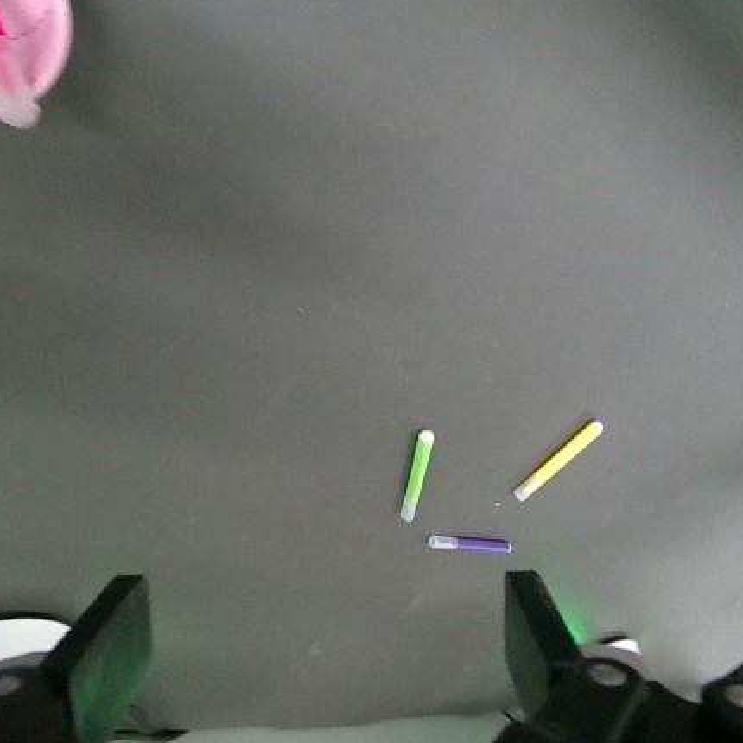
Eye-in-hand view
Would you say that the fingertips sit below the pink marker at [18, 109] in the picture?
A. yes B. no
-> A
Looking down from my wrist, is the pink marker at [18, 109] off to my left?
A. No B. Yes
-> B
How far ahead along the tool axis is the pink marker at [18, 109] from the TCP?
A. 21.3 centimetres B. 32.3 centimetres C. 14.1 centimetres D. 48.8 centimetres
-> C
